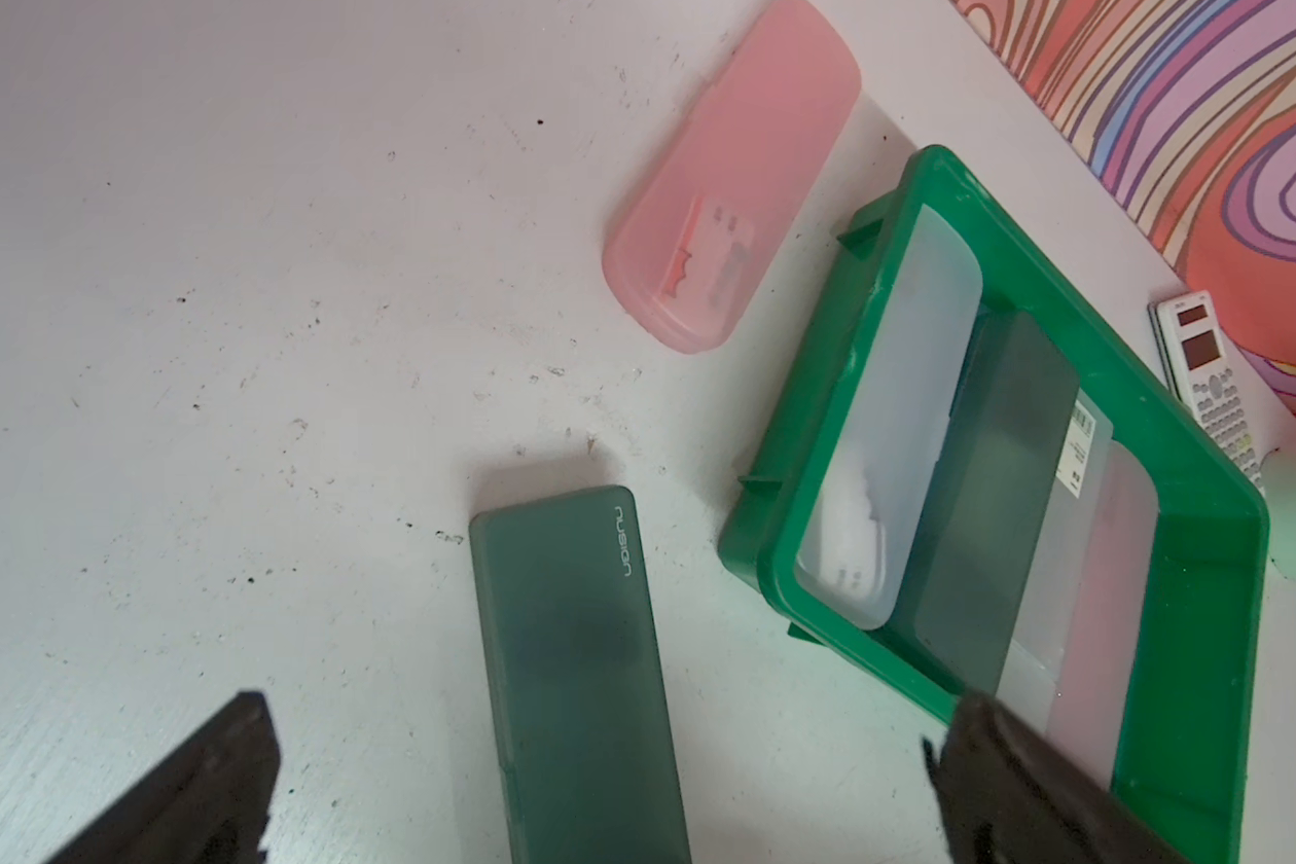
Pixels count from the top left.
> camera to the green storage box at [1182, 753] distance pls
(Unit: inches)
Approximately 17.0 inches.
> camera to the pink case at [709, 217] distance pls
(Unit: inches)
Approximately 13.6 inches.
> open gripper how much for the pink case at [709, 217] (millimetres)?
Roughly 78 millimetres.
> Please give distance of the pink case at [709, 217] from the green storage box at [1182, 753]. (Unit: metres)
0.439 metres or so.
